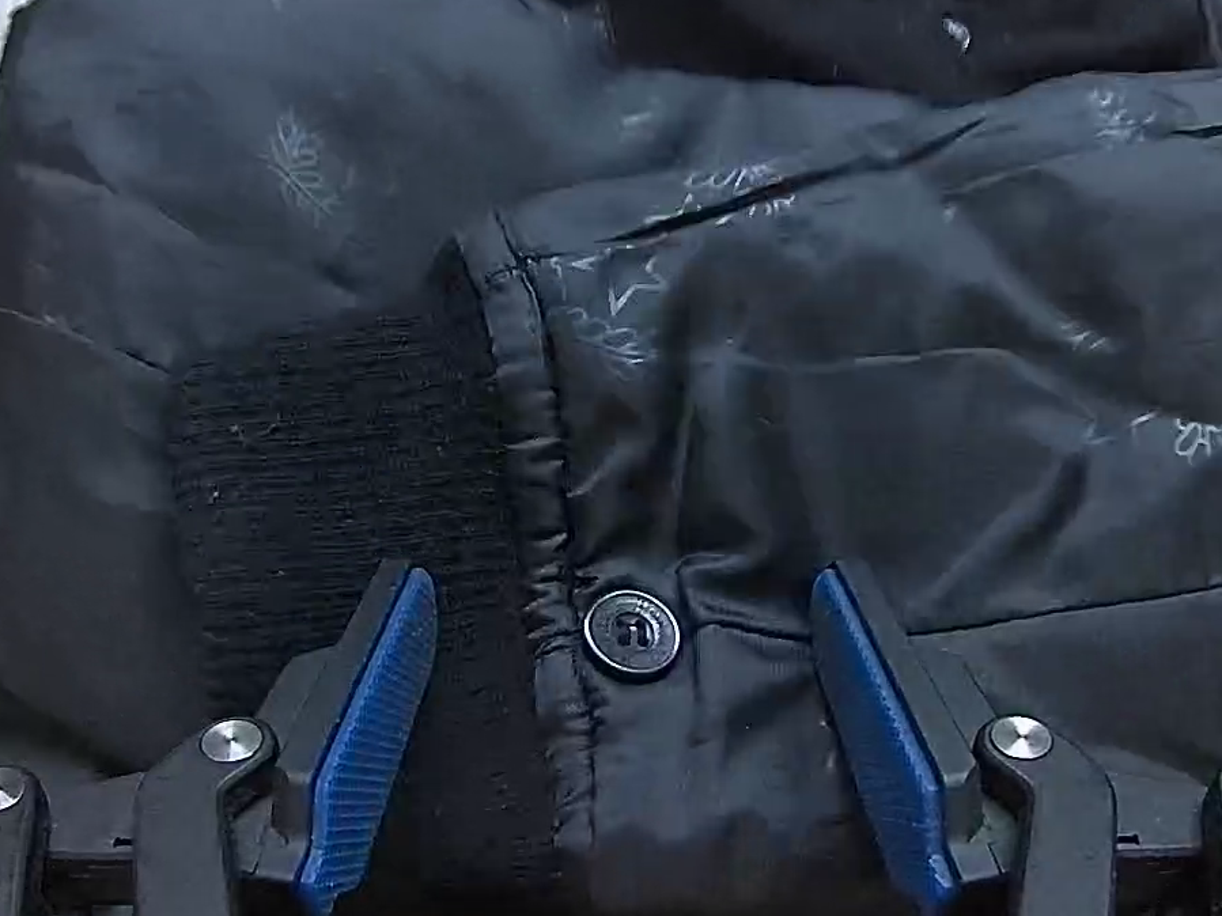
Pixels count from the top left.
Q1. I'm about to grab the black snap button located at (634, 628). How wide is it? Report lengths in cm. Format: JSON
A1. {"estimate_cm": 1.2}

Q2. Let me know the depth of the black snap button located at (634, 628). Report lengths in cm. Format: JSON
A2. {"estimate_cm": 10.4}

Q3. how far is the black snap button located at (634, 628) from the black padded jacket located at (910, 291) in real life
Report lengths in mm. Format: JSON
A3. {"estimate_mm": 66}

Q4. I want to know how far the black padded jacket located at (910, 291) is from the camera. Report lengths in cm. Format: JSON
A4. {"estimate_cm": 12.5}

